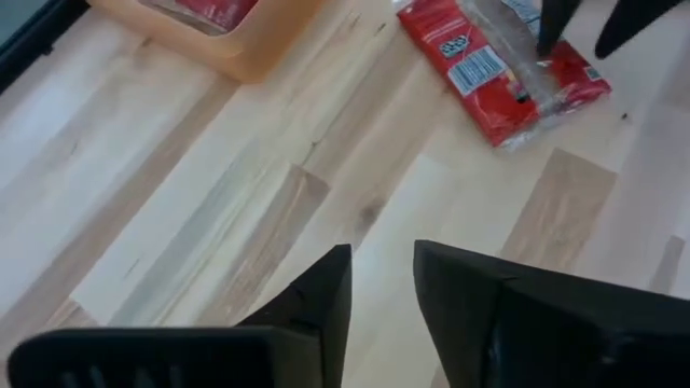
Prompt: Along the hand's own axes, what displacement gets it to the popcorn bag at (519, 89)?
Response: Move the gripper 13.0 cm right, 4.1 cm up and 20.3 cm forward.

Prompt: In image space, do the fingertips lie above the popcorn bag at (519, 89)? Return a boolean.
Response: False.

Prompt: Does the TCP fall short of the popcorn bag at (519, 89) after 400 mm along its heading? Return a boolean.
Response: False

